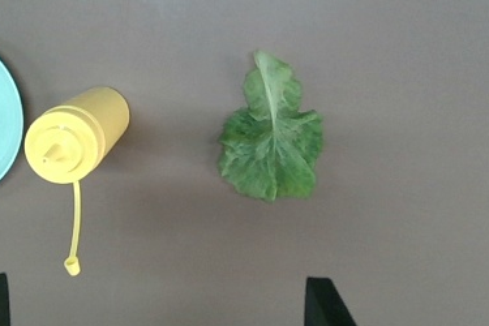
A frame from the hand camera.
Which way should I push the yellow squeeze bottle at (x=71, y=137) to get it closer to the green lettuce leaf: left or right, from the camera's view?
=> right
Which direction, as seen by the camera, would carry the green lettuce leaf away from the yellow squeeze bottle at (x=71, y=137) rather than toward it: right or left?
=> right
